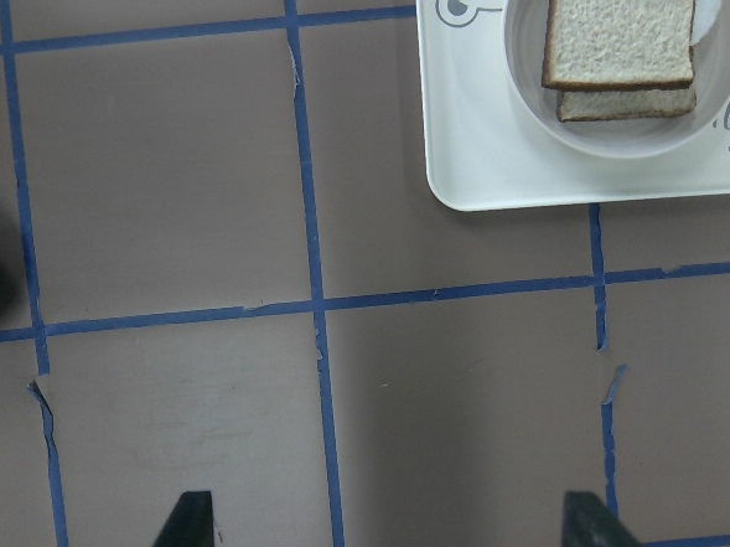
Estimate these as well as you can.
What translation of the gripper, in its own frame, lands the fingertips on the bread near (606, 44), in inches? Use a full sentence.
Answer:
To touch the bread near (606, 44), the robot must shift its gripper 7.5 inches right, 8.7 inches up and 12.3 inches forward.
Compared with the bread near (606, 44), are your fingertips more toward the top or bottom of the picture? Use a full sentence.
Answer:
The fingertips are nearer the bottom of the picture than the bread near (606, 44).
